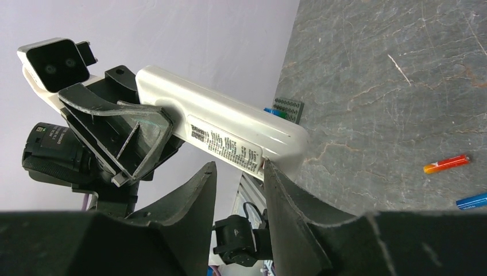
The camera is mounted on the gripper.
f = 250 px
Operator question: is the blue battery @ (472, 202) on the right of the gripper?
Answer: Yes
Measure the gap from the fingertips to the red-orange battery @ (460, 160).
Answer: About 25.3 centimeters
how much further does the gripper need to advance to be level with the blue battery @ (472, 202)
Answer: About 2.3 centimeters
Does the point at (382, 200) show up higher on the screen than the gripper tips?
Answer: No
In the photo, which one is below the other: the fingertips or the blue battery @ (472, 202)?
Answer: The blue battery @ (472, 202)
